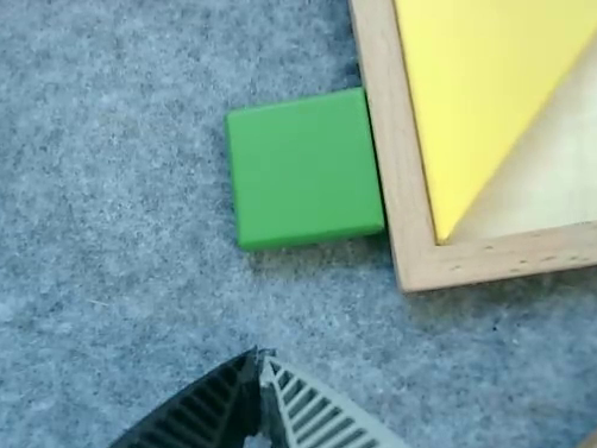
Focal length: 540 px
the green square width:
0.03 m
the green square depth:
0.12 m
